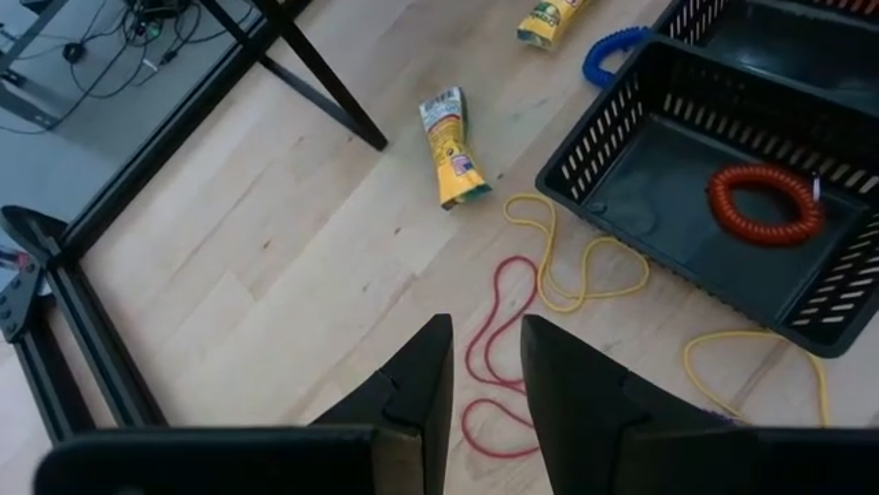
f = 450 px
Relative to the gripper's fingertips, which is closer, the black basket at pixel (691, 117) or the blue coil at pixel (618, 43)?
black basket

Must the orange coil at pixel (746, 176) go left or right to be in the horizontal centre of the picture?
left

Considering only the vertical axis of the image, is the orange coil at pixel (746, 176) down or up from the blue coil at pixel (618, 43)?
down

